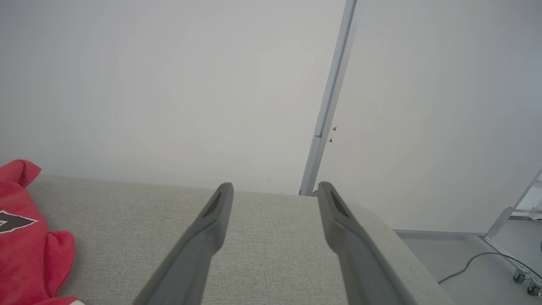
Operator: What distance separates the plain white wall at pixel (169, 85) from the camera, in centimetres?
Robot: 50.7 cm
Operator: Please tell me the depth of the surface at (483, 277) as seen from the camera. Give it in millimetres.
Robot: 855 mm
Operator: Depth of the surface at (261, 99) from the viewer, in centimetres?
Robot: 55.7 cm
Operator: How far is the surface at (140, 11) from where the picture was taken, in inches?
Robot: 17.3 in
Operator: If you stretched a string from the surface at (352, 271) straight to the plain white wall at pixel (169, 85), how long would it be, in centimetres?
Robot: 55.7 cm
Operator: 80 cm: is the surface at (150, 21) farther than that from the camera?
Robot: no
